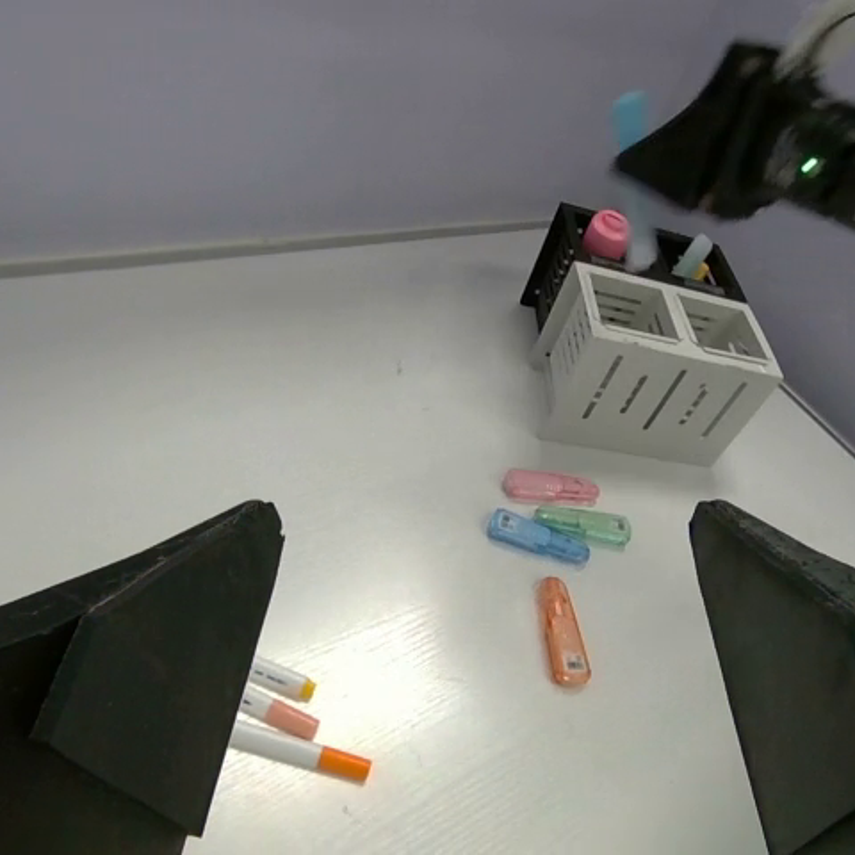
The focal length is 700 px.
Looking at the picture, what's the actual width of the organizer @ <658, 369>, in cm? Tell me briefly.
Close to 22.3 cm.

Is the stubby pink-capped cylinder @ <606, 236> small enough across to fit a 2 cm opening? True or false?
False

